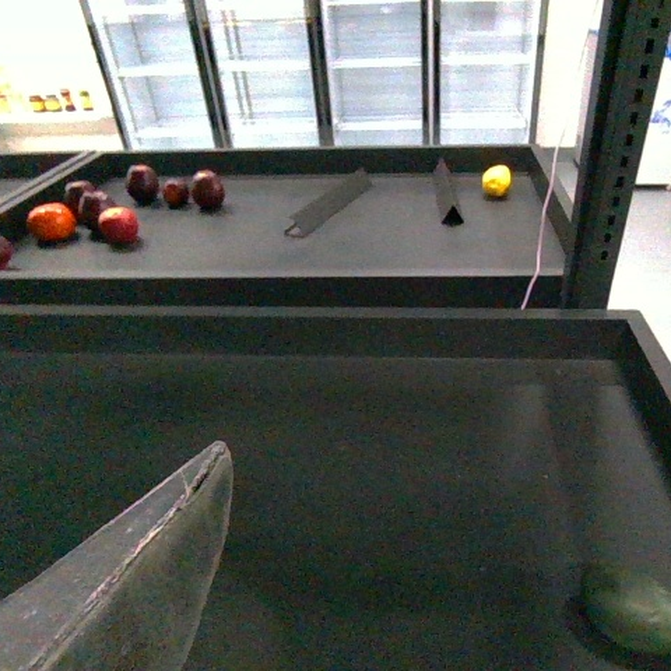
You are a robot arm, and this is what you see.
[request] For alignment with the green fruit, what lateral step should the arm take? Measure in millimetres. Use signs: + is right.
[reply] 165
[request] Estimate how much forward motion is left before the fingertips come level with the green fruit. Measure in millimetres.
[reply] 203
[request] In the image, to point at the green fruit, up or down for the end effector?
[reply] down
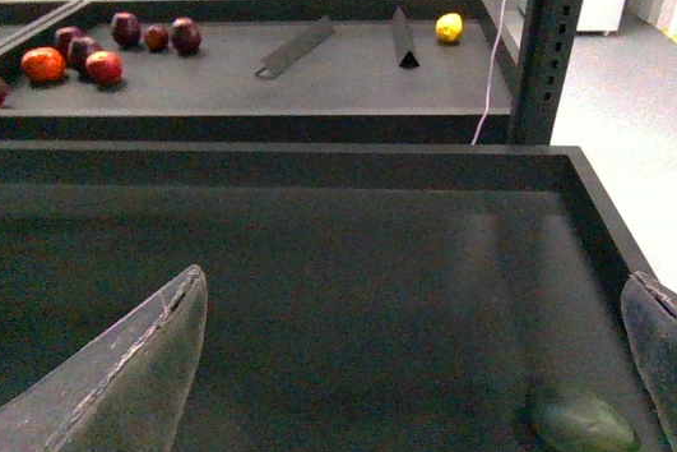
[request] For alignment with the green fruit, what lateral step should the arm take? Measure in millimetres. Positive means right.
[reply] 166
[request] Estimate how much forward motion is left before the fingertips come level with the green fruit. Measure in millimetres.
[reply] 201
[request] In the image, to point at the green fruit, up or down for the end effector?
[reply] down
